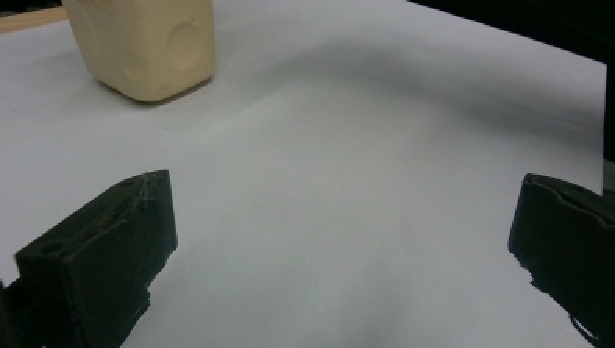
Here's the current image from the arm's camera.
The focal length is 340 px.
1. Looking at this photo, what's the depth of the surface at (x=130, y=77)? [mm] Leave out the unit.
240
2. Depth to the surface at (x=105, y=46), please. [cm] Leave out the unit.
23.2
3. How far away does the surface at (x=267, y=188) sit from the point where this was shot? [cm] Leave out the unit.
21.3
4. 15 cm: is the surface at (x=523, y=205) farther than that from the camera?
no
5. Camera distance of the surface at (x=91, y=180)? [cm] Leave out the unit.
20.1
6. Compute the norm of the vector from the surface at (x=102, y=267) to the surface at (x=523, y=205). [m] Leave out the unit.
0.091
